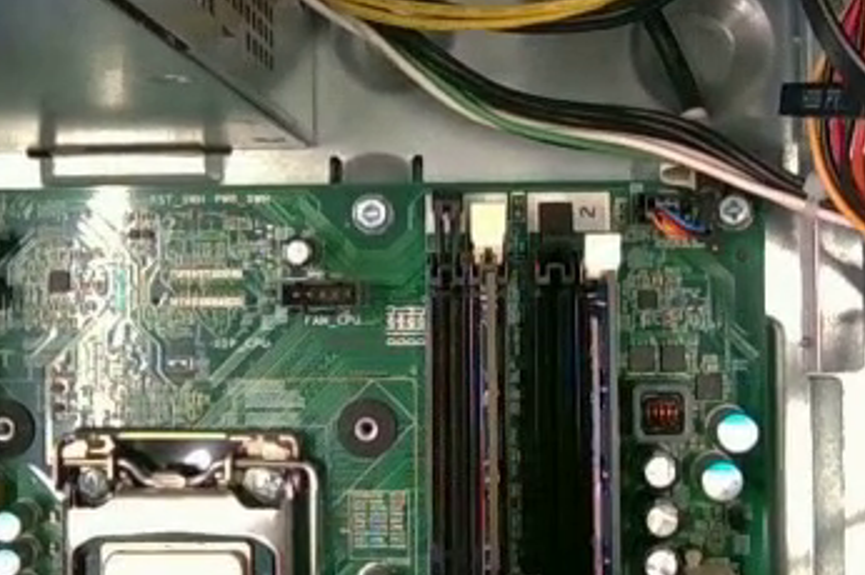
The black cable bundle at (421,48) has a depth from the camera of 0.193 m.
